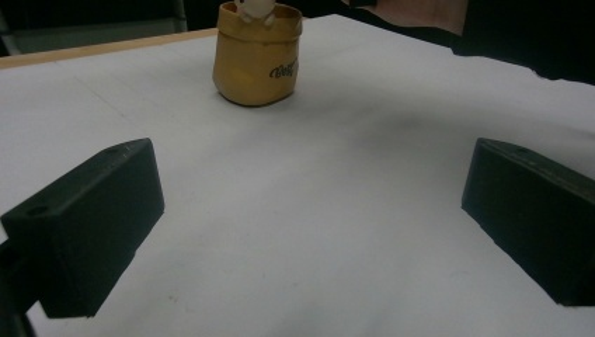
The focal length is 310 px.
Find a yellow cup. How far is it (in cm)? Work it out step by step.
Location: (257, 59)
Opposite edges: (216, 49), (298, 57)
Size in pixels = sqrt((298 - 216)**2 + (57 - 49)**2) = 82 px
Real size ~ 7.6 cm
Distance = focal length * real size / size in pixels = 310 * 7.6 / 82 = 28.7 cm
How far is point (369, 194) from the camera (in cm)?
21.0
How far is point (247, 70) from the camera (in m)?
0.267
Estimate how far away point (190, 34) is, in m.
0.467
